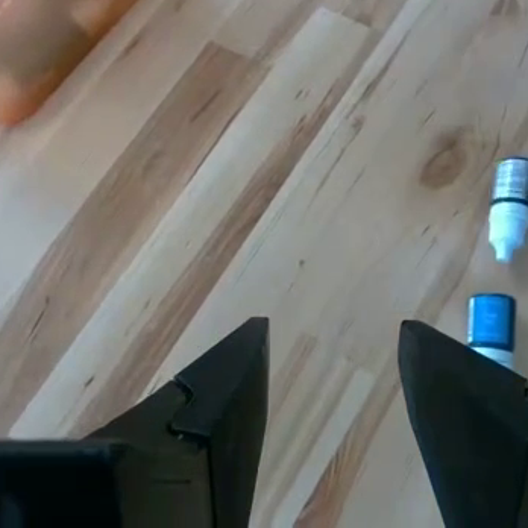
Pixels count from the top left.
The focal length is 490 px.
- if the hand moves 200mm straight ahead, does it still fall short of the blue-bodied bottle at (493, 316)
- No.
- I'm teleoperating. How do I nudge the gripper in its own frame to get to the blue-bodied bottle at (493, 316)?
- Right 73mm; down 38mm; forward 91mm.
